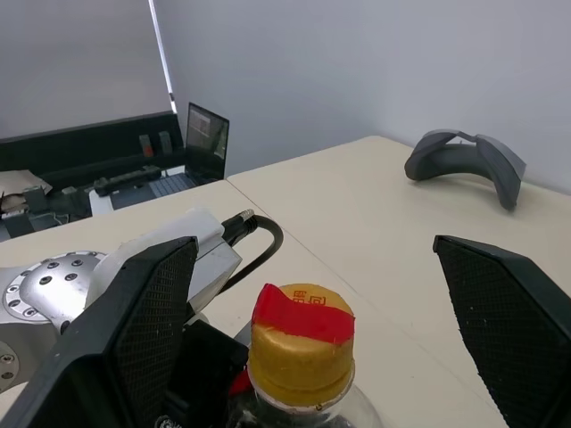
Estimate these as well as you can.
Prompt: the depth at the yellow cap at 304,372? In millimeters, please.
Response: 85 mm

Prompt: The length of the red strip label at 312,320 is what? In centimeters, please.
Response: 2.7 cm

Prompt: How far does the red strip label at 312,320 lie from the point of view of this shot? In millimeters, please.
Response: 92 mm

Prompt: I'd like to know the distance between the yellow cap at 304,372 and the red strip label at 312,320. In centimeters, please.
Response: 1.3 cm

